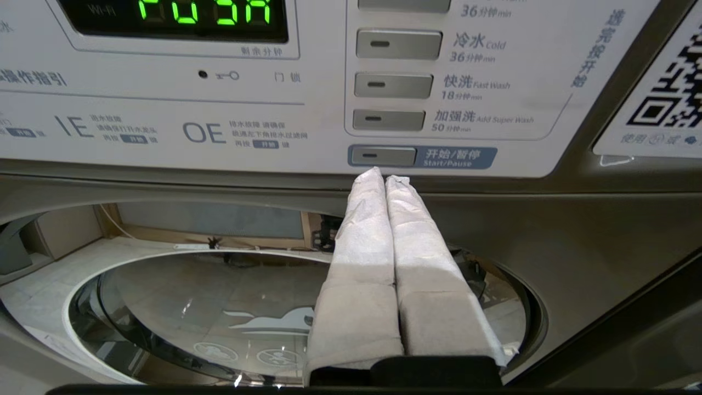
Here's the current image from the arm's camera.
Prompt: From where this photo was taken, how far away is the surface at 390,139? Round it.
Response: 0.16 metres.

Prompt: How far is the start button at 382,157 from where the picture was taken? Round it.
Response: 0.17 metres.

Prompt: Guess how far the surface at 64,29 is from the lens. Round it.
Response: 0.12 metres.

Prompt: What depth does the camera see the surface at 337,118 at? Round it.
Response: 0.15 metres.

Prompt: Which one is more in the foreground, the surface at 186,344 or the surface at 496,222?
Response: The surface at 496,222.

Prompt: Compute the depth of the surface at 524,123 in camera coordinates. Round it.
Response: 0.15 metres.

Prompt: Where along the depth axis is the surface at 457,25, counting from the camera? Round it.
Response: 0.12 metres.

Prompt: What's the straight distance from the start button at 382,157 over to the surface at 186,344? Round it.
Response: 0.39 metres.

